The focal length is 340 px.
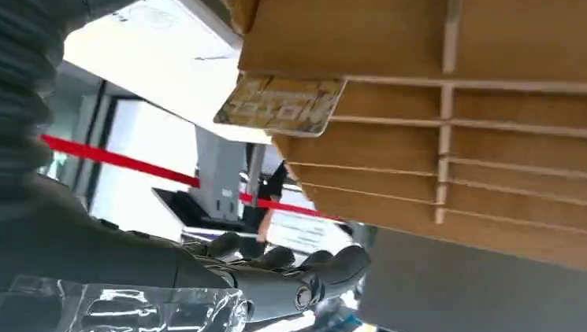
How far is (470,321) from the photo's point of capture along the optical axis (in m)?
0.311

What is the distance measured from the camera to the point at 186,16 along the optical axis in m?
0.232

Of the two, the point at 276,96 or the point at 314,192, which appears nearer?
the point at 276,96

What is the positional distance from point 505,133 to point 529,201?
5.6 cm

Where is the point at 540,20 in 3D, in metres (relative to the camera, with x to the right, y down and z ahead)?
(0.089, -0.053, 0.126)

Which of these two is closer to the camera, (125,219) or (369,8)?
(369,8)

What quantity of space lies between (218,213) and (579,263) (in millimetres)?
1527

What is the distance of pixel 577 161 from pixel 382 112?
86 millimetres

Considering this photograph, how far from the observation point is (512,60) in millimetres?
127

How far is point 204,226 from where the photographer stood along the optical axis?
147.8cm

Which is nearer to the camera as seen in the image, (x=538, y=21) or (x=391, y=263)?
(x=538, y=21)

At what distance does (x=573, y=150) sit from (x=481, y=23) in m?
0.073

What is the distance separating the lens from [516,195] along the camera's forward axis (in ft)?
0.645

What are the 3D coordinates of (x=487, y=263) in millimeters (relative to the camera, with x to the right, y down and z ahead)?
(181, 92, 318)

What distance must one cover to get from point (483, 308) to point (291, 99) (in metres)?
0.284

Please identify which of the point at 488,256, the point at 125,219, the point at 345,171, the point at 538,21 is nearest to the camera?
the point at 538,21

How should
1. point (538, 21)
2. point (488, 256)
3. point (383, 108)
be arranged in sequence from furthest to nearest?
point (488, 256) → point (383, 108) → point (538, 21)

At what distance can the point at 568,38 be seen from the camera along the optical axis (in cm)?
12.2

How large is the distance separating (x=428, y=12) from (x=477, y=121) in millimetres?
51

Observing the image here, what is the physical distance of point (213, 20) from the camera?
240 mm

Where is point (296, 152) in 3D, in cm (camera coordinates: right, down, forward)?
(0.2, -0.9, 23.7)

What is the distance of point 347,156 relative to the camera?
0.218 m

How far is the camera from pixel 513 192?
0.178 metres
